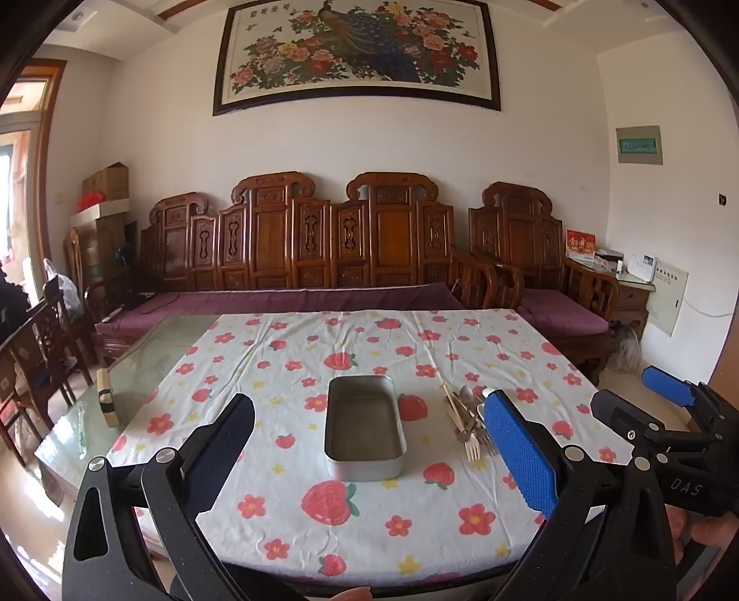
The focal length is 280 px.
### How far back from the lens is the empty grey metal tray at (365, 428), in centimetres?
about 48.3 cm

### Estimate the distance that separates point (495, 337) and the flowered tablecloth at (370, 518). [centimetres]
about 65.1 cm

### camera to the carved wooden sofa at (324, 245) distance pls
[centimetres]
about 154.8 cm

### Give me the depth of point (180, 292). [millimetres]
about 1531 mm

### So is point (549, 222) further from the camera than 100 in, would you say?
no

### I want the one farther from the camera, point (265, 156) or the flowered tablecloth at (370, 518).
point (265, 156)

